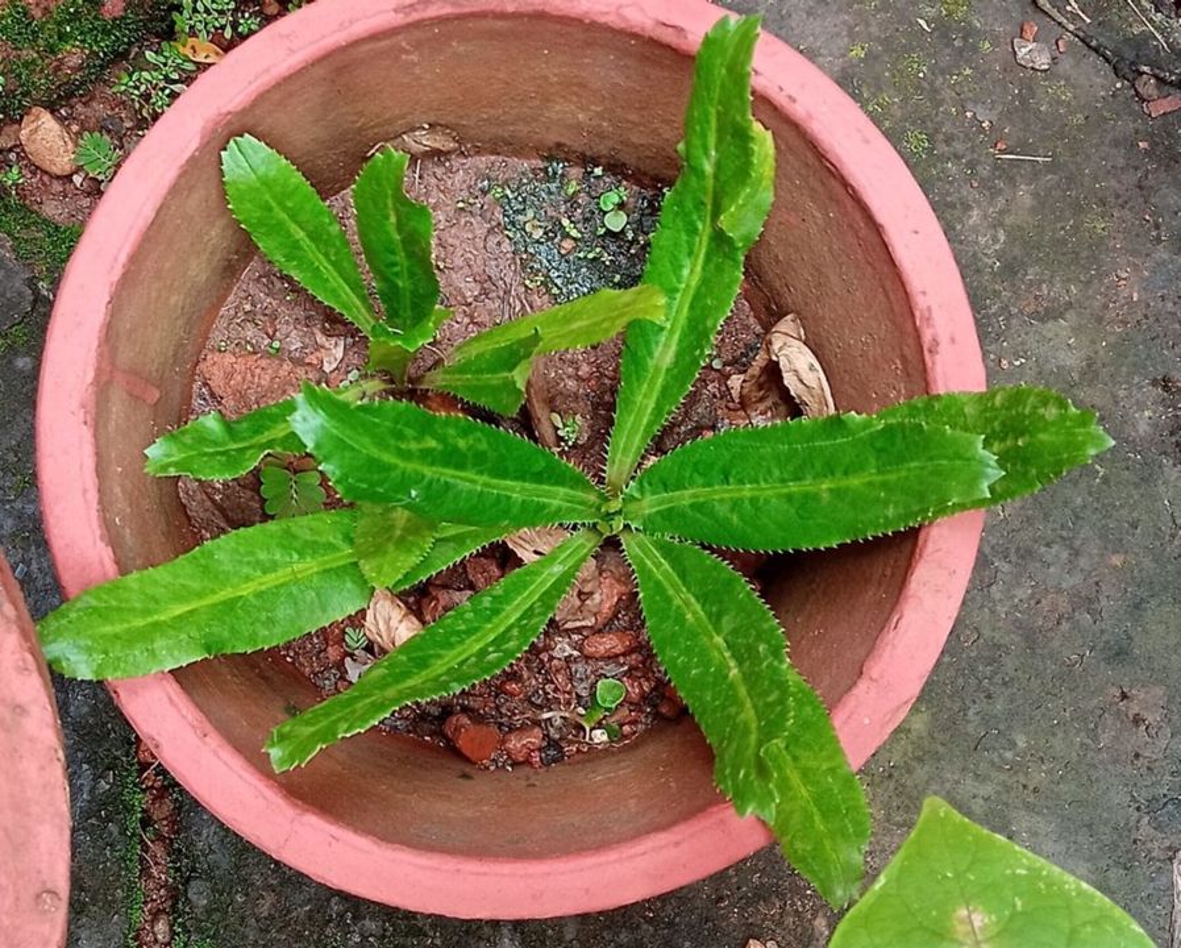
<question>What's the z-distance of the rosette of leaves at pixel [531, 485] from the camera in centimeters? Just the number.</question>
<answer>50.7</answer>
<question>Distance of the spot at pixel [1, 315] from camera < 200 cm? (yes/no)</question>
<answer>yes</answer>
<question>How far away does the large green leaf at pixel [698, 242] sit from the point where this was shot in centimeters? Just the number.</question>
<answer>51.6</answer>
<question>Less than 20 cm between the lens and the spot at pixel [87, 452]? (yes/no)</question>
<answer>no</answer>
